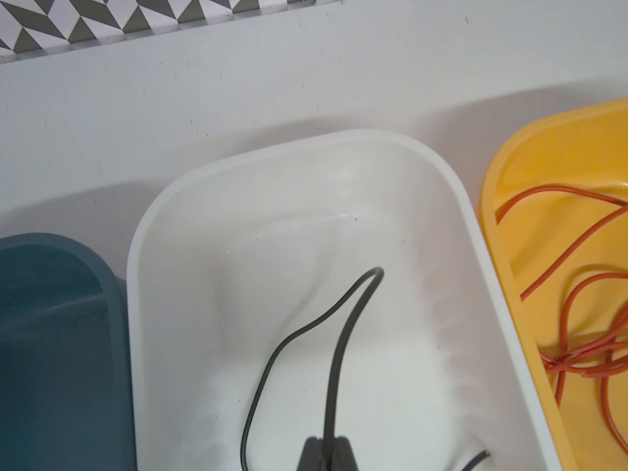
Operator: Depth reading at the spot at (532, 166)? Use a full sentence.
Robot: From where the picture was taken, the spot at (532, 166) is about 7.7 inches away.
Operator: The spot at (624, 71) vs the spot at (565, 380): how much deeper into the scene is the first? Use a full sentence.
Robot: Depth-wise, the spot at (624, 71) exceeds the spot at (565, 380) by 3.4 inches.
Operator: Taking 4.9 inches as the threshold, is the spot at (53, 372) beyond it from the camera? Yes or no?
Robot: Yes
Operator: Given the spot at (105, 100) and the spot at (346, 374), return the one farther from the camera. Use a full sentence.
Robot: Of the pair the spot at (105, 100) and the spot at (346, 374), the one farther out is the spot at (105, 100).
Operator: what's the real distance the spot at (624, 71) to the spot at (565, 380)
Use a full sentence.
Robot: The vector from the spot at (624, 71) to the spot at (565, 380) has a length of 9.4 inches.
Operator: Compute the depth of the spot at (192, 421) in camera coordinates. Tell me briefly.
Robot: The depth of the spot at (192, 421) is 5.8 inches.
